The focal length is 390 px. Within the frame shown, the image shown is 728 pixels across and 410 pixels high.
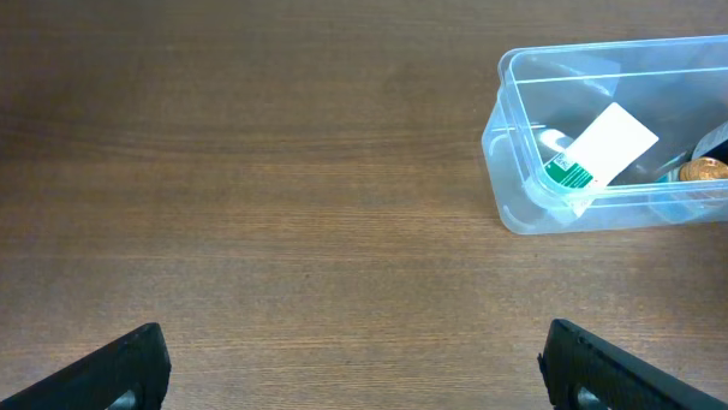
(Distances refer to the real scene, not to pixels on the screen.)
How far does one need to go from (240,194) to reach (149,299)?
0.380ft

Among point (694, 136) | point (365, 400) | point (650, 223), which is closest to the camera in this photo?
point (365, 400)

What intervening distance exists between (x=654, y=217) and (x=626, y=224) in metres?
0.021

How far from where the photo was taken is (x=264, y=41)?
0.443m

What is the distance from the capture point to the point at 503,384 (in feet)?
0.965

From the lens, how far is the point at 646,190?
264mm

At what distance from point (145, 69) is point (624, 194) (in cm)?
46.7

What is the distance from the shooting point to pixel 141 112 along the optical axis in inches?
15.62

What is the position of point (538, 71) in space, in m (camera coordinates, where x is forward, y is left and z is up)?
(0.327, -0.146, 0.112)

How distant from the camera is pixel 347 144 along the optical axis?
0.384 meters

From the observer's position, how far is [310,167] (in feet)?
1.219

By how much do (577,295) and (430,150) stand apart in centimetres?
18.0

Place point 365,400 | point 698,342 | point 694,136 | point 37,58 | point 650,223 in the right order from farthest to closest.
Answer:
point 37,58 → point 694,136 → point 650,223 → point 698,342 → point 365,400

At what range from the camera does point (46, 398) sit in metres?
0.060

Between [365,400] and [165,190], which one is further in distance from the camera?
[165,190]

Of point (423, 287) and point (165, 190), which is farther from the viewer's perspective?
point (165, 190)

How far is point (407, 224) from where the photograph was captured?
34.9 cm

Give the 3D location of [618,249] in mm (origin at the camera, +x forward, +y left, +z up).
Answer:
(343, -223, -39)

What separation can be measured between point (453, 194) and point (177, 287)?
0.254 metres

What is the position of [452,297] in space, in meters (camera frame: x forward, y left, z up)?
(0.322, -0.072, -0.076)

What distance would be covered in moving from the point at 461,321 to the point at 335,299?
0.338 ft

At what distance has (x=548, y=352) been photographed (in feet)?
0.309

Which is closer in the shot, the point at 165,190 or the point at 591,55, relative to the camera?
the point at 591,55
